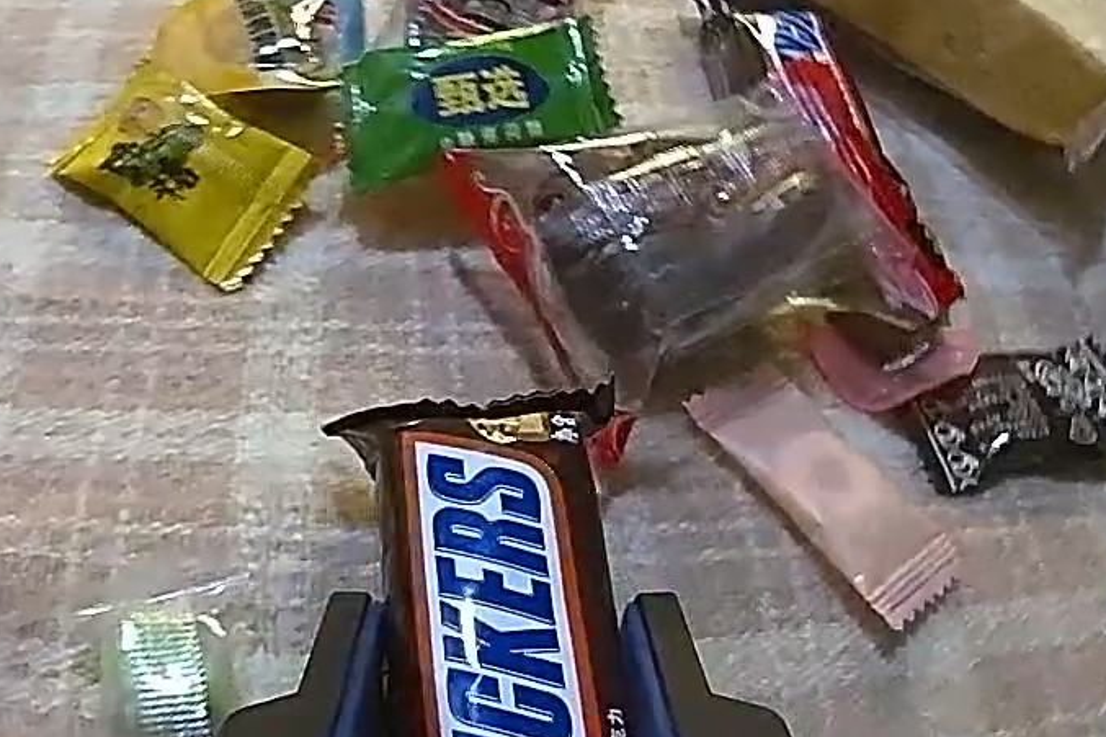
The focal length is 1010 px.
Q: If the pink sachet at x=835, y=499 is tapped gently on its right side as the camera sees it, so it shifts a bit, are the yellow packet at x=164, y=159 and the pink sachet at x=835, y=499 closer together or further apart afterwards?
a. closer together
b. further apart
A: a
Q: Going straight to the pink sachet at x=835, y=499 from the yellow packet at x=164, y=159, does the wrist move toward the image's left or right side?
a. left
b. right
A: b
